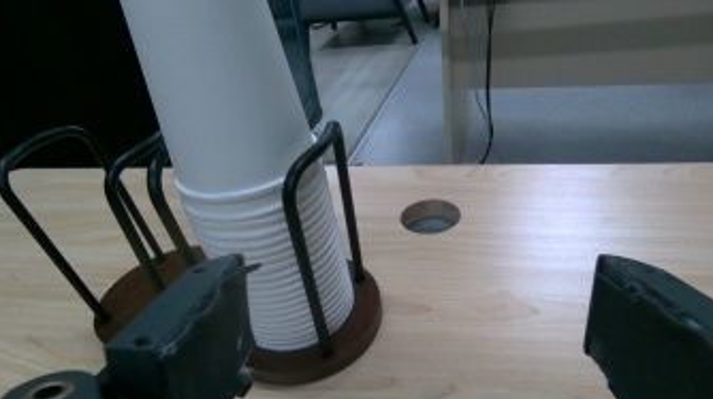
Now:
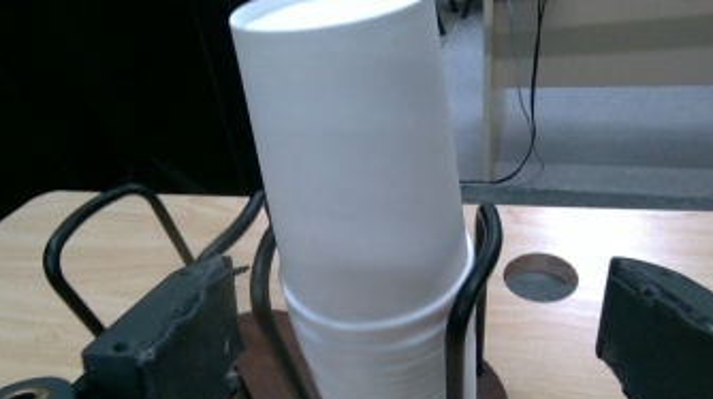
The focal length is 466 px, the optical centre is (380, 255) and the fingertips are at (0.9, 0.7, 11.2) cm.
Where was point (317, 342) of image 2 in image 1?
[199, 217]
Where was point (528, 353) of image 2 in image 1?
[408, 270]
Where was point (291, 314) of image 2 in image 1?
[181, 202]
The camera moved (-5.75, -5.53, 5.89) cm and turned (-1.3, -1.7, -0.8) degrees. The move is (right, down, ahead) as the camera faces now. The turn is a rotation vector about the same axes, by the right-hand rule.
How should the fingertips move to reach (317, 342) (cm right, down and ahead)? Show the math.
Match in image 1: (199, 217)
Lens distortion: small
Without the rotation = (199, 217) rotated by (1.3, 1.7, 0.8) degrees = (215, 204)
Parallax in y = 204 - 342 = -138 px
Pixels from centre = 204 - 255 = -51 px
Depth = (focal length · move down - pixels from centre · move ahead) / parallax = (466 · (-5.53) - (-51) · 5.89) / (-138) = (-2576.98 - (-300.39)) / (-138) = -2276.59 / (-138) = 16.5 cm
Right of the camera = (x - centre x) · depth / focal length = (317 - 380) · 16.5 / 466 = -2.2 cm
Down from the camera = (y - centre y) · depth / focal length = (342 - 255) · 16.5 / 466 = 3.1 cm
Offset = (right, down, depth) - fingertips = (-2.2, 3.1, 16.5) - (0.9, 0.7, 11.2) = (-3.1, 2.4, 5.3) cm
Between the fingers? no
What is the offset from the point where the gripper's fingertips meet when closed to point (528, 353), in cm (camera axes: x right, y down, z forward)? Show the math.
Match in image 1: (408, 270)
Lens distortion: small
Without the rotation = (408, 270) rotated by (1.3, 1.7, 0.8) degrees = (422, 260)
Parallax in x = 422 - 528 = -106 px
Pixels from centre = 422 - 380 = 42 px
Depth = (focal length · move right - pixels from centre · move ahead) / parallax = (466 · (-5.75) - 42 · 5.89) / (-106) = (-2679.5 - 247.38) / (-106) = -2926.88 / (-106) = 27.6 cm
Right of the camera = (x - centre x) · depth / focal length = (528 - 380) · 27.6 / 466 = 8.8 cm
Down from the camera = (y - centre y) · depth / focal length = (353 - 255) · 27.6 / 466 = 5.8 cm
Offset = (right, down, depth) - fingertips = (8.8, 5.8, 27.6) - (0.9, 0.7, 11.2) = (7.9, 5.1, 16.4) cm
Between the fingers? no
